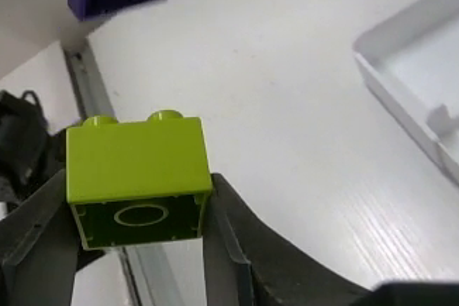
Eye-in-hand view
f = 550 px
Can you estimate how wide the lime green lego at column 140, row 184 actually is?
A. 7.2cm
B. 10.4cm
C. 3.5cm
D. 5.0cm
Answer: C
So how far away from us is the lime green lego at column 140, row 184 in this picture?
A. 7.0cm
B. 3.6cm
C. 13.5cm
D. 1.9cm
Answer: C
